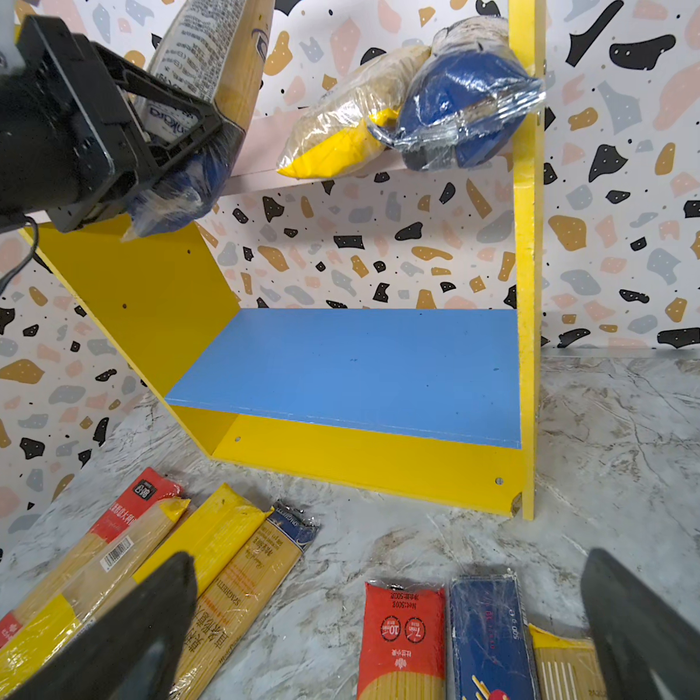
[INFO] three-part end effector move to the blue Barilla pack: Right: 3.7 inches; down: 11.8 inches; forward: 5.1 inches.
